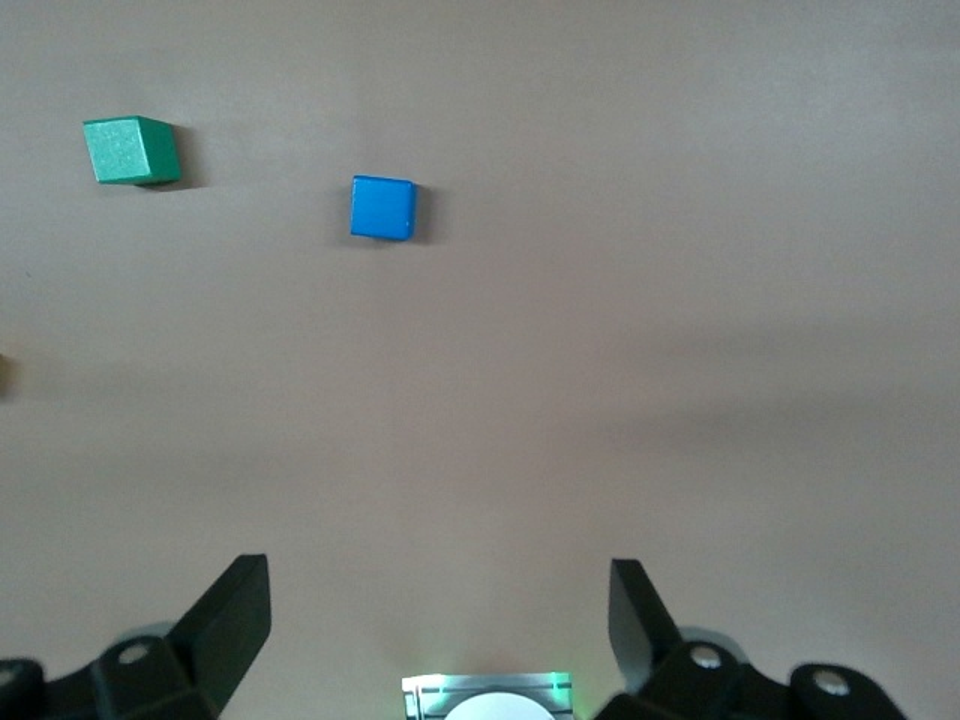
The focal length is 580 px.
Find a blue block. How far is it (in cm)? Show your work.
Location: (384, 201)
Edge pixels: (353, 207), (414, 210)
Size in the image = √((414 − 353)² + (210 − 207)²) = 61 px
Physical size ≈ 5.2 cm
Depth = focal length × physical size ÷ size in the image = 580 × 5.2 ÷ 61 = 49.4 cm
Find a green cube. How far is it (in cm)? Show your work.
Location: (131, 149)
Edge pixels: (128, 117), (136, 183)
Size in the image = √((136 − 128)² + (183 − 117)²) = 66 px
Physical size ≈ 5.2 cm
Depth = focal length × physical size ÷ size in the image = 580 × 5.2 ÷ 66 = 45.7 cm
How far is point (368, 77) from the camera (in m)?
0.509
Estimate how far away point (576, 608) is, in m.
0.639
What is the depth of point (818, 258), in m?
0.541
